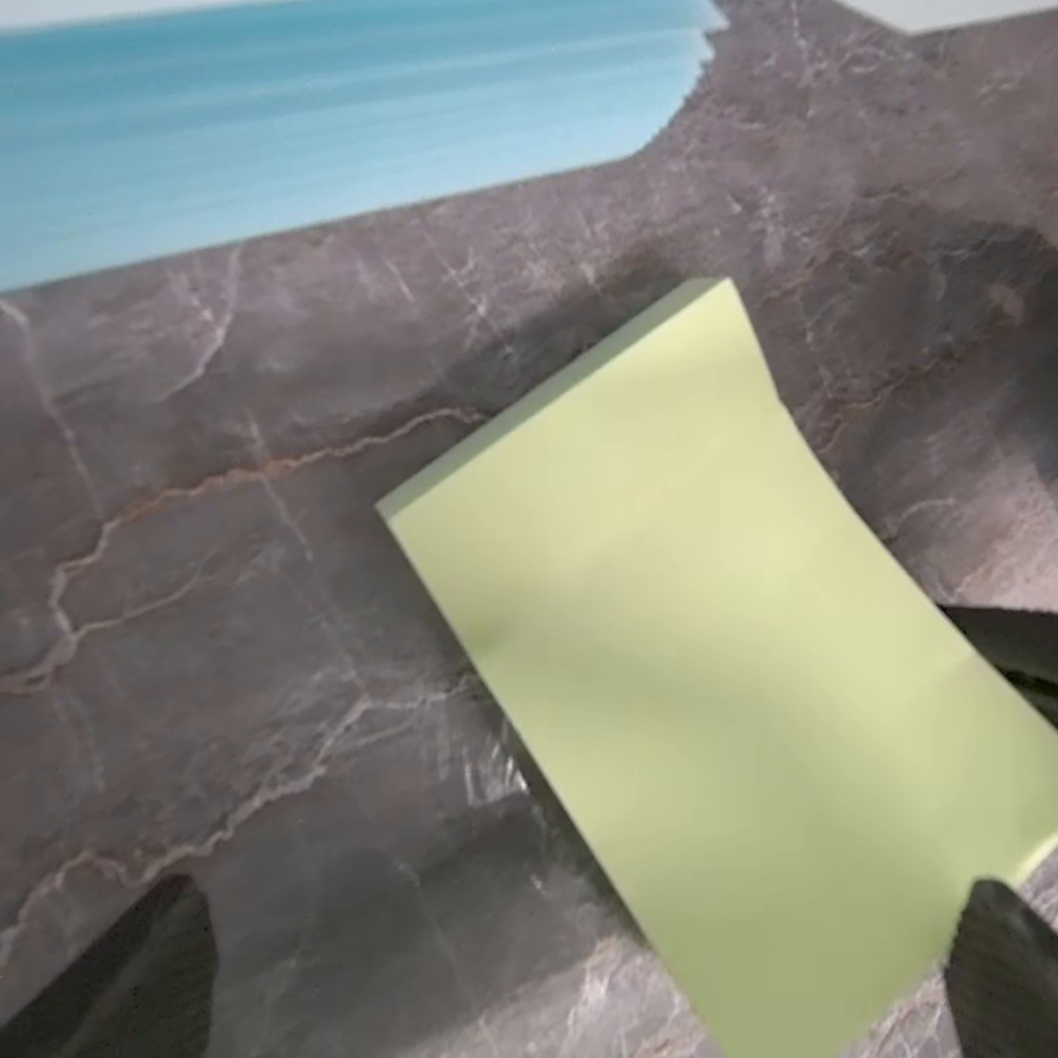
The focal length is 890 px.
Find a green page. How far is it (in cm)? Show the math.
Location: (792, 756)
Opposite edges: (570, 813), (899, 567)
Size in the image = sqrt((899 - 570)**2 + (813 - 567)**2) = 411 px
Physical size ~ 4.9 cm
Distance from the camera = focal length * physical size / size in the image = 890 * 4.9 / 411 = 10.6 cm
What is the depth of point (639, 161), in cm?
12.2
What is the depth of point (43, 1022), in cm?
7.4
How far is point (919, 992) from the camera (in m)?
0.143
